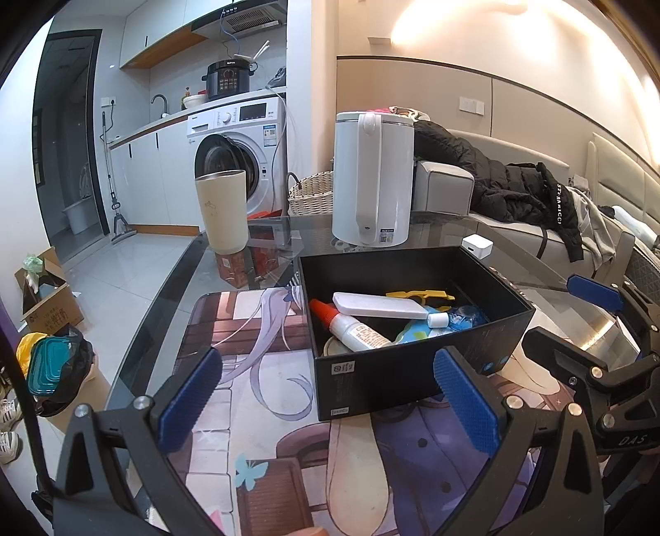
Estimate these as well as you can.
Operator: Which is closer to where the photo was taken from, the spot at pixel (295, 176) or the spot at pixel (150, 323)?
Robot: the spot at pixel (150, 323)
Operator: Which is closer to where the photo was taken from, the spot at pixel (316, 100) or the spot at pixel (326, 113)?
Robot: the spot at pixel (316, 100)
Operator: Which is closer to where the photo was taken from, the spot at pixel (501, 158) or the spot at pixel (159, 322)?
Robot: the spot at pixel (159, 322)
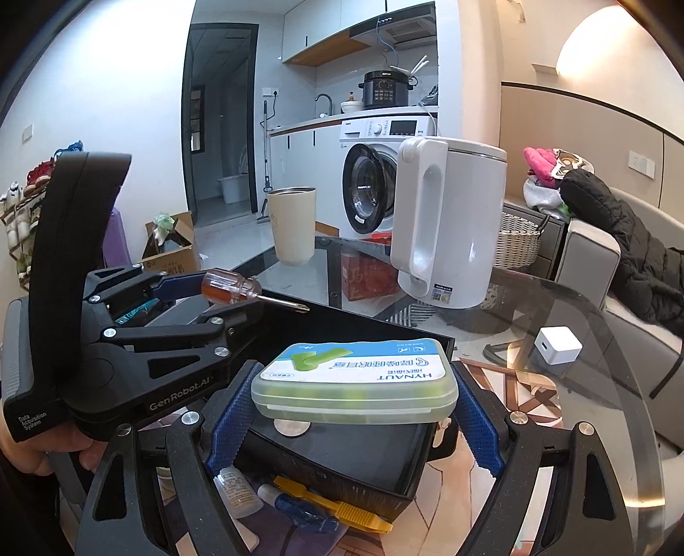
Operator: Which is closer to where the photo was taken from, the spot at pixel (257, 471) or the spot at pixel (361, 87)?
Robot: the spot at pixel (257, 471)
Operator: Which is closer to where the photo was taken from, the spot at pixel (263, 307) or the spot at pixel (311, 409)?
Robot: the spot at pixel (311, 409)
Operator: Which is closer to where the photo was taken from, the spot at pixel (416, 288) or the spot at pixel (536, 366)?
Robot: the spot at pixel (536, 366)
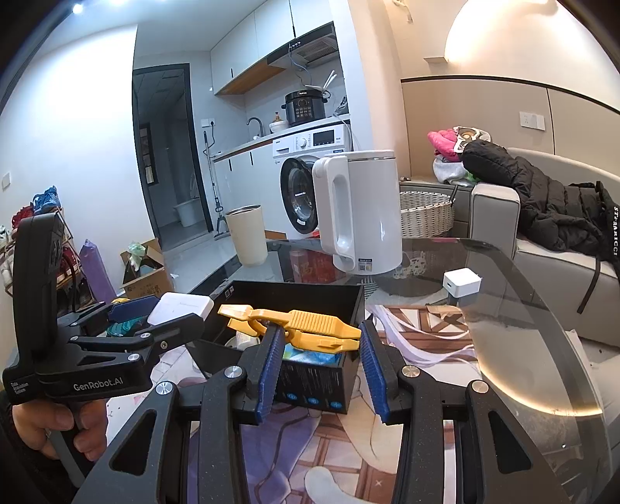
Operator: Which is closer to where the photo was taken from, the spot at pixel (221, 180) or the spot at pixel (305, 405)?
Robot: the spot at pixel (305, 405)
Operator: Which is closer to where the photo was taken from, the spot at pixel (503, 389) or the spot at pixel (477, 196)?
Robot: the spot at pixel (503, 389)
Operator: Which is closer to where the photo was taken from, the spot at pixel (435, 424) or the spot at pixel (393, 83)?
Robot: the spot at pixel (435, 424)
